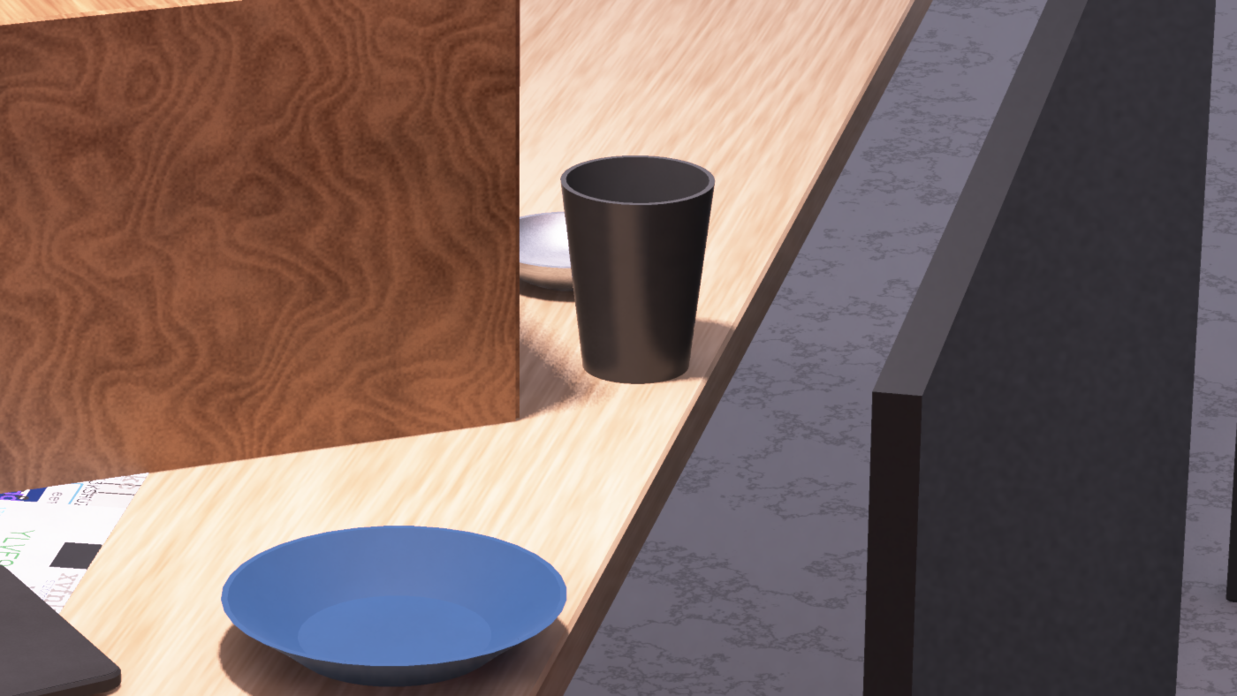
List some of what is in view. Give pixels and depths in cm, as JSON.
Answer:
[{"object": "plate", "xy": [394, 601], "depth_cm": 209.8}]

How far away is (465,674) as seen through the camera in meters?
2.033

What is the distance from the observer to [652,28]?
9.755 ft

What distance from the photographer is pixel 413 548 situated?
212.1cm

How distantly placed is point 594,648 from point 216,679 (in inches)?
72.94

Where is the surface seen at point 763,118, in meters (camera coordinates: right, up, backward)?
(0.090, 0.142, -2.796)

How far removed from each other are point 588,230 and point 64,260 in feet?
0.960

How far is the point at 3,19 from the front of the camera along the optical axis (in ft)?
7.063

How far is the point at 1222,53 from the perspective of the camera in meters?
5.505

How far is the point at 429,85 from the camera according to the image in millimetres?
2238

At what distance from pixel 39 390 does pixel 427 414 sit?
0.205m

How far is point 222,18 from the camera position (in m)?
2.185

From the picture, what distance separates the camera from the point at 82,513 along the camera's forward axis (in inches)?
86.69

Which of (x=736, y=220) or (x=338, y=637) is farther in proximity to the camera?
(x=736, y=220)

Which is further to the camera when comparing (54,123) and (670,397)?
(670,397)

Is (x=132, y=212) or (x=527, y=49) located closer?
(x=132, y=212)

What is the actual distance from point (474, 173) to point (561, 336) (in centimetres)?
19.5

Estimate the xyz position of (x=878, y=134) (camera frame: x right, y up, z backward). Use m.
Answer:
(0.299, 0.245, -5.196)
